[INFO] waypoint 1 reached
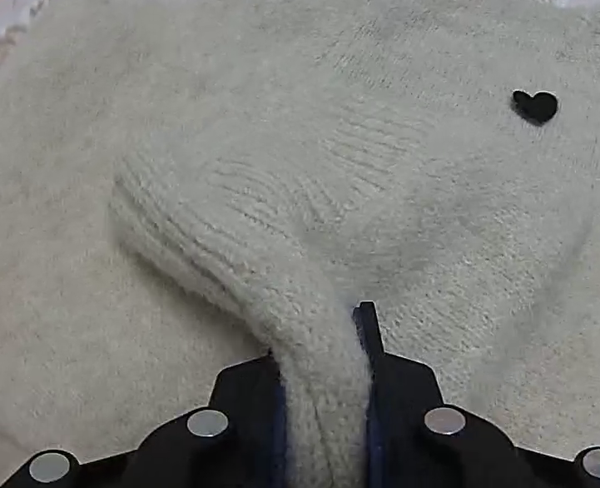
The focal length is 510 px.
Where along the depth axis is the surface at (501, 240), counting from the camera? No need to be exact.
15 cm

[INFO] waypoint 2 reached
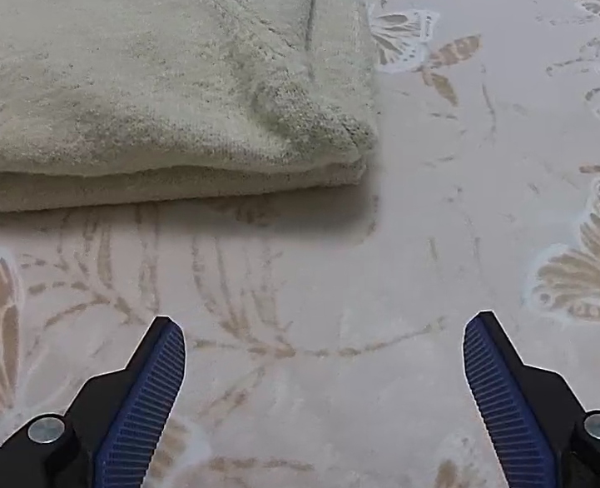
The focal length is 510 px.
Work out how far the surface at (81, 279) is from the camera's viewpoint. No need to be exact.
22 cm

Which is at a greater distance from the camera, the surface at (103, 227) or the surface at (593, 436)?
the surface at (103, 227)

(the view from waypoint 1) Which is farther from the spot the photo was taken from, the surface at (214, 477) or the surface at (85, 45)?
the surface at (85, 45)

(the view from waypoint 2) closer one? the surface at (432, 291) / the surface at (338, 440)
the surface at (338, 440)

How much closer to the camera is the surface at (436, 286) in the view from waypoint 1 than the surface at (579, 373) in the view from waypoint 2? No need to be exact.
5 cm

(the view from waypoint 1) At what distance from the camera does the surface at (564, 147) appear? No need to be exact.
17 cm

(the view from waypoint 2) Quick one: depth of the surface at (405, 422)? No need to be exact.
19 cm

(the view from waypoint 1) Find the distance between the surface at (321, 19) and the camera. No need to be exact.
21 cm

